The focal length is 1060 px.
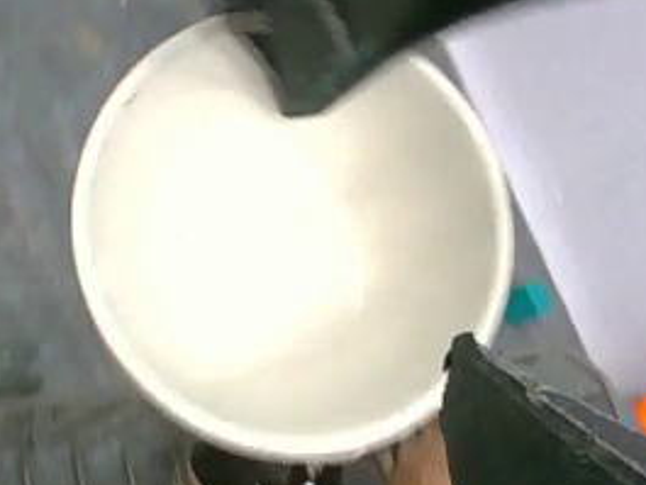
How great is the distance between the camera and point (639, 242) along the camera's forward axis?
0.843 m

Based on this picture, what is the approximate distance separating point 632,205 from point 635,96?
0.082 m

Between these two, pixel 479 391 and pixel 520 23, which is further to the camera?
pixel 520 23

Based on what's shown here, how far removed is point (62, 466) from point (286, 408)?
0.782 feet

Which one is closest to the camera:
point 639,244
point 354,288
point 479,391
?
point 479,391

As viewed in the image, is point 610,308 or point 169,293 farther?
point 610,308

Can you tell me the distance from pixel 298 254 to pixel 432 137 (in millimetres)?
52

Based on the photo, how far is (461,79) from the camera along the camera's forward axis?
0.884 metres

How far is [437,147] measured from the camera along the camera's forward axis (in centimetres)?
29.5

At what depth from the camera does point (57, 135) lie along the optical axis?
1.849 feet

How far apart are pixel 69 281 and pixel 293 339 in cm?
25.6

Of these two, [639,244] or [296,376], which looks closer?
[296,376]

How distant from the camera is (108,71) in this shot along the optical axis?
0.611 meters

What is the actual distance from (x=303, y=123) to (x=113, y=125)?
5.9cm

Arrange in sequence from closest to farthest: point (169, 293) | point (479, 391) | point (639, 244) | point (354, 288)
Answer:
1. point (479, 391)
2. point (169, 293)
3. point (354, 288)
4. point (639, 244)

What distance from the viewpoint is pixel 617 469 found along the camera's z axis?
4.07 inches

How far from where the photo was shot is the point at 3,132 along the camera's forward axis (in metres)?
0.540

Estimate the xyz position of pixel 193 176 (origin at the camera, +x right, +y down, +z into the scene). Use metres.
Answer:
(-0.036, -0.018, 0.289)

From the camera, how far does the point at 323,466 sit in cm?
46.1

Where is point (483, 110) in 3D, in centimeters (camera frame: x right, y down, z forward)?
(12.6, -10.7, 89.0)

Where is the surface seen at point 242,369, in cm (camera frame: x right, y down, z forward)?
(-2.3, 3.5, 29.4)

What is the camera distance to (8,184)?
528 millimetres

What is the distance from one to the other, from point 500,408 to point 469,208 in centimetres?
16.7
